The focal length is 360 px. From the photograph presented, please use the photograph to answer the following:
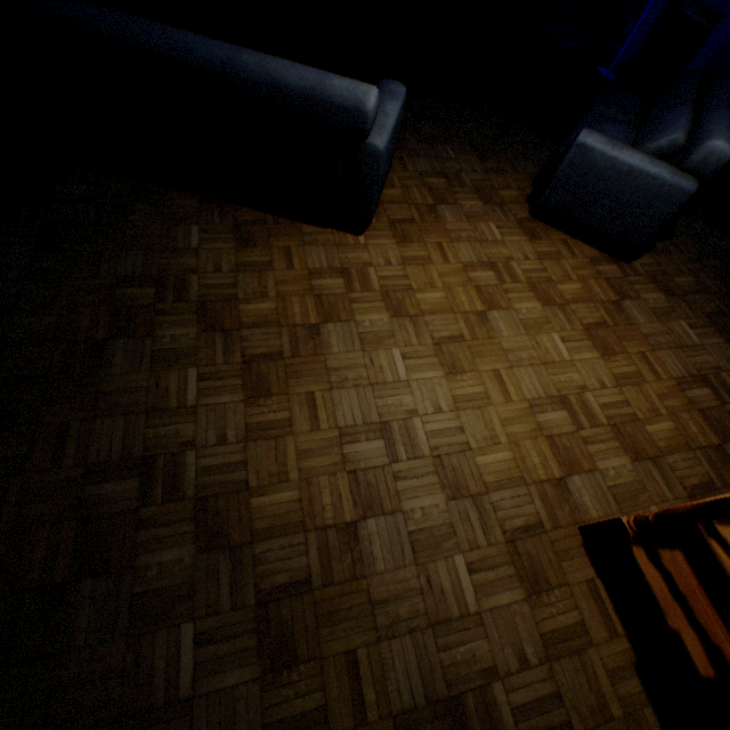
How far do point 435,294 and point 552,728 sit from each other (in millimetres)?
2401

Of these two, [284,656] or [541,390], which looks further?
[541,390]

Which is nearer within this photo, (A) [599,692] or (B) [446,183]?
(A) [599,692]

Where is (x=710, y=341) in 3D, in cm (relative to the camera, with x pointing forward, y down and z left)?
(295, -19, -279)

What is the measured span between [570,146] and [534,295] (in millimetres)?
1225

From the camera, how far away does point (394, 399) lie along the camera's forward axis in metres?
2.23

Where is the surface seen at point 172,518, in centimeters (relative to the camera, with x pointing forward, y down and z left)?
(172, 72, 91)

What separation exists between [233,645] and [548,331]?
8.78 feet

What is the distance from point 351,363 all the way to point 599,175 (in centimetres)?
254

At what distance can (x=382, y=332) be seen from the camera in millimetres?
2486

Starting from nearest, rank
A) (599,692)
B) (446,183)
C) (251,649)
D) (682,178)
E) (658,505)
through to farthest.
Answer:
(251,649)
(599,692)
(658,505)
(682,178)
(446,183)

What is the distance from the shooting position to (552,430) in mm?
2289

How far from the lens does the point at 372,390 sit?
2240 mm

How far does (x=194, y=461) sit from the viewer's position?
6.13 ft

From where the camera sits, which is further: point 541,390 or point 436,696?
point 541,390

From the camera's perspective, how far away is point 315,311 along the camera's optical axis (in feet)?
8.17

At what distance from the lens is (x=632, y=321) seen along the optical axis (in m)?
2.94

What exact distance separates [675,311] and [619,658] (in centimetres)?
269

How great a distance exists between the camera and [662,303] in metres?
3.11

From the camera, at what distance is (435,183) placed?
3.53 m

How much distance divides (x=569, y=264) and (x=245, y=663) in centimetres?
354

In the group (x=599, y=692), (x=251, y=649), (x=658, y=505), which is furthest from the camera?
(x=658, y=505)

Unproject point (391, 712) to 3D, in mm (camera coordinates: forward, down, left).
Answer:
(1483, 1412, -109)
